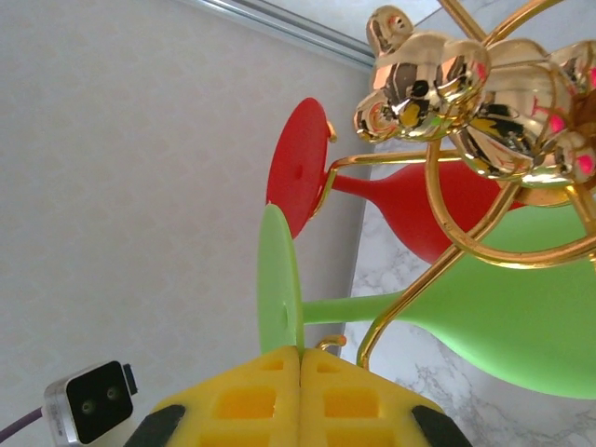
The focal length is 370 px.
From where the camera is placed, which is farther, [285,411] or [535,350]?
[535,350]

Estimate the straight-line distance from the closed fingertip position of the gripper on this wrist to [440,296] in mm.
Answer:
62

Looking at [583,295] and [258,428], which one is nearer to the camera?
[258,428]

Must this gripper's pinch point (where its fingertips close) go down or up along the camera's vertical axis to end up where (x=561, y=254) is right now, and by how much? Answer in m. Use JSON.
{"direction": "up", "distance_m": 0.030}

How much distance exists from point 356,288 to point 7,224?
569mm

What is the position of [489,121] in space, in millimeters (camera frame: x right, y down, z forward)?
(40, -22, 76)

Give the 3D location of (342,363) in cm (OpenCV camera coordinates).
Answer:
(1.0, 3.0, 8.1)

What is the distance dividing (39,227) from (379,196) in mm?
561

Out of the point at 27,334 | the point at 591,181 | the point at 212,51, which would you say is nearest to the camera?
the point at 591,181

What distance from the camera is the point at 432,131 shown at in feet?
0.254

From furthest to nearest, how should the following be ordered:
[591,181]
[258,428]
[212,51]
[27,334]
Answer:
1. [212,51]
2. [27,334]
3. [591,181]
4. [258,428]

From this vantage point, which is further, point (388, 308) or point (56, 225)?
point (56, 225)

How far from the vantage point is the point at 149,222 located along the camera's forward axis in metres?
0.620

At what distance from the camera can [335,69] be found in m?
0.757

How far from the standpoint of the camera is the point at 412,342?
0.522 metres

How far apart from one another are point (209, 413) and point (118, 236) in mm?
607

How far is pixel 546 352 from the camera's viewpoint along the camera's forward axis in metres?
0.117

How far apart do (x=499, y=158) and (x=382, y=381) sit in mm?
54

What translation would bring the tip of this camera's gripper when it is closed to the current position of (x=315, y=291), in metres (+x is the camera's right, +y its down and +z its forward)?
(0.035, 0.096, 0.658)

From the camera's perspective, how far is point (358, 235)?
29.28 inches

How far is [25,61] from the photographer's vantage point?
54.6 cm

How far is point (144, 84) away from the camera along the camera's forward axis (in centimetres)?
61.2

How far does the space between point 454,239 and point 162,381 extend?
0.661m

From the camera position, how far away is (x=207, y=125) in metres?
0.656

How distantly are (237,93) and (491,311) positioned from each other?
644 mm

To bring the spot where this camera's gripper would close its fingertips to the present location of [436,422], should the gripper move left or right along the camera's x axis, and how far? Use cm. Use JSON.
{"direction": "right", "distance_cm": 2.2}

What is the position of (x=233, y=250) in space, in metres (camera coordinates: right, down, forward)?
(-0.119, 0.045, 0.681)
